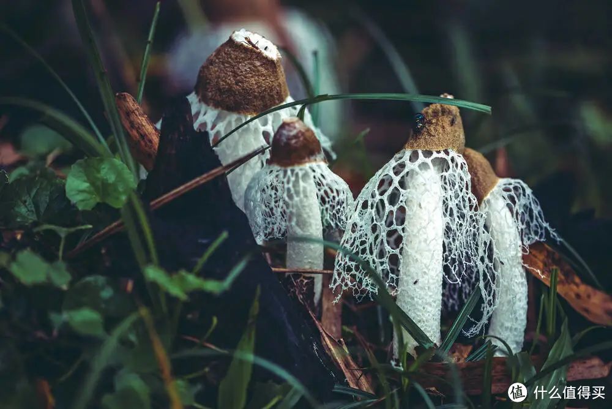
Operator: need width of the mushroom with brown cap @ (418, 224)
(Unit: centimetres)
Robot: 7.4 cm
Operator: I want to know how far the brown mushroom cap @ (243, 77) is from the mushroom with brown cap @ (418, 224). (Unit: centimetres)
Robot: 13.2 cm
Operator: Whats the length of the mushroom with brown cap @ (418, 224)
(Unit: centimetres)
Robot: 14.8 cm
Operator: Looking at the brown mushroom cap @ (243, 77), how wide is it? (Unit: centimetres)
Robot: 5.0 cm
